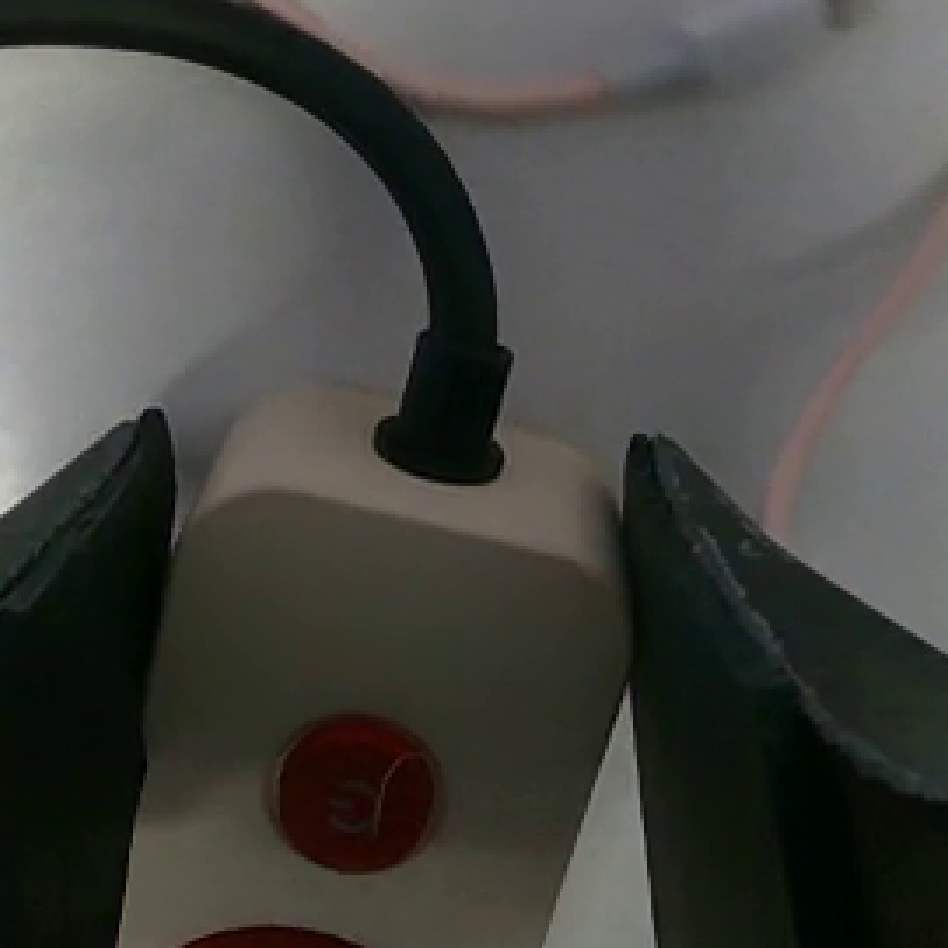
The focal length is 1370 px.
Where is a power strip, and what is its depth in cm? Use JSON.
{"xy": [390, 659], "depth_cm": 12.3}
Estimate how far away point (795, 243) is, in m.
0.160
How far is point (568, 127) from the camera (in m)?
0.152
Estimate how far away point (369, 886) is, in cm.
12.8
